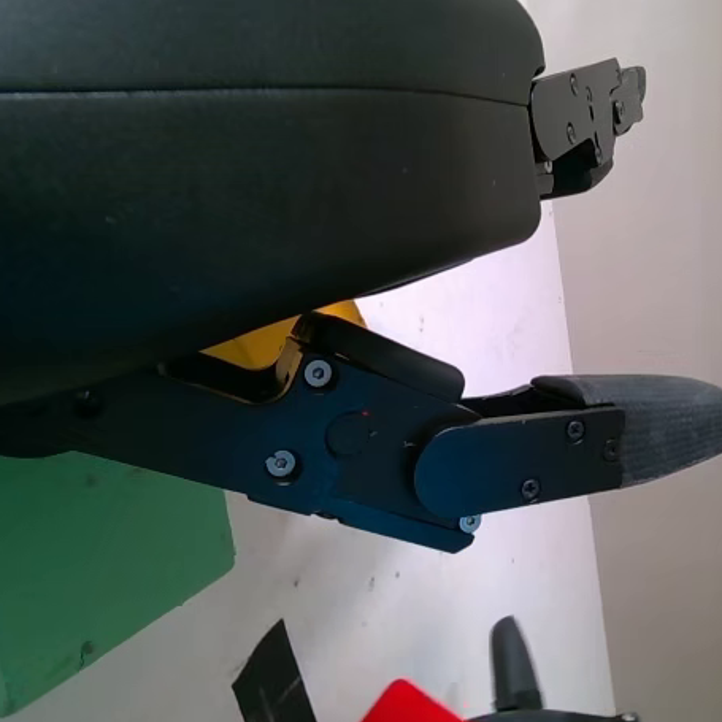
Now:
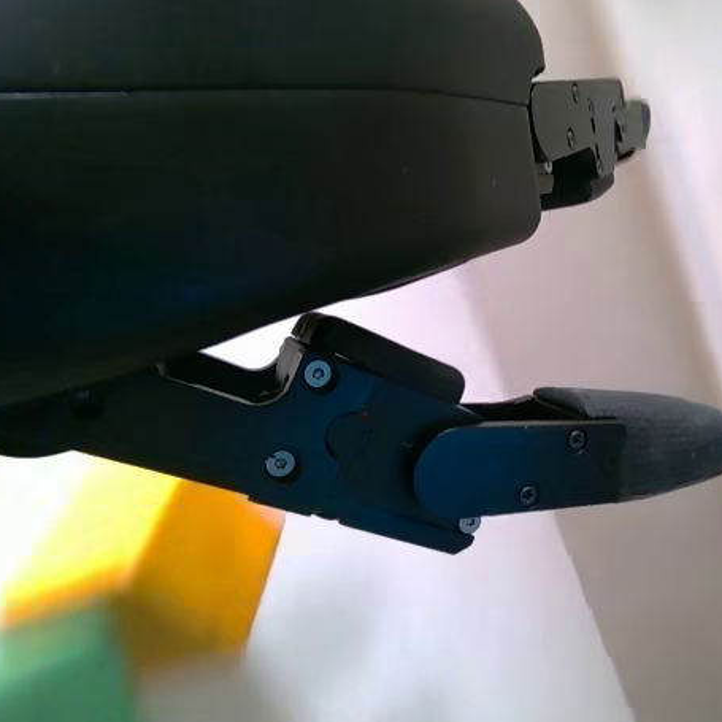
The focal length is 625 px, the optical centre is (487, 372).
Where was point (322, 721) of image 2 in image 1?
[347, 550]
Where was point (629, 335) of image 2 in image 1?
[705, 275]
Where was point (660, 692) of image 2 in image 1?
[631, 625]
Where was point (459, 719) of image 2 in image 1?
[459, 591]
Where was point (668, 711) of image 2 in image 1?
[633, 644]
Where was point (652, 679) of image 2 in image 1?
[627, 612]
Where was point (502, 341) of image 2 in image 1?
[574, 249]
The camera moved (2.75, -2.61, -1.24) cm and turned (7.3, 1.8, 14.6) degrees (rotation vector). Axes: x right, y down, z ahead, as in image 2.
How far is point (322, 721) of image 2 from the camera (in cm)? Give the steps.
Match in image 1: (347, 550)
Lens distortion: small
Corrected for the turn = (347, 550) rotated by (-7.3, -1.8, -14.6) degrees = (382, 675)
Shift in x = 382 - 322 = 60 px
Pixels from centre = 382 - 487 = -105 px
Depth = (focal length * move right - pixels from centre * move ahead) / shift = (625 * 2.75 - (-105) * (-1.24)) / 60 = (1718.75 - 130.2) / 60 = 1588.55 / 60 = 26.5 cm
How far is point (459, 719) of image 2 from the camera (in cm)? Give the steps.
Match in image 1: (459, 591)
Lens distortion: small
Corrected for the turn = (459, 591) rotated by (-7.3, -1.8, -14.6) degrees = (507, 687)
Shift in x = 507 - 459 = 48 px
Pixels from centre = 507 - 487 = 20 px
Depth = (focal length * move right - pixels from centre * move ahead) / shift = (625 * 2.75 - 20 * (-1.24)) / 48 = (1718.75 - (-24.8)) / 48 = 1743.55 / 48 = 36.3 cm
